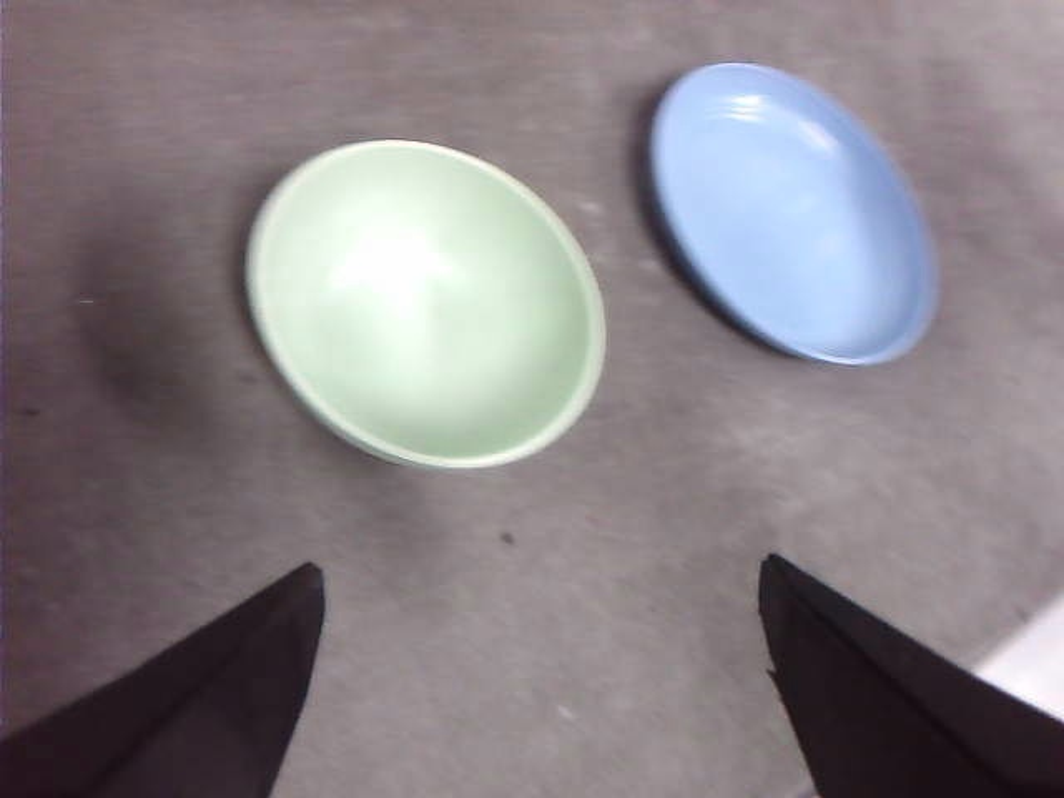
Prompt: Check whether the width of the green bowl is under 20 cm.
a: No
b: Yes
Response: b

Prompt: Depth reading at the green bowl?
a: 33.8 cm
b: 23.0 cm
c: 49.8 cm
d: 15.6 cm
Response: a

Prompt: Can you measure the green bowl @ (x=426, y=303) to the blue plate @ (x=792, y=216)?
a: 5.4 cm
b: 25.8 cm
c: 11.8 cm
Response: b

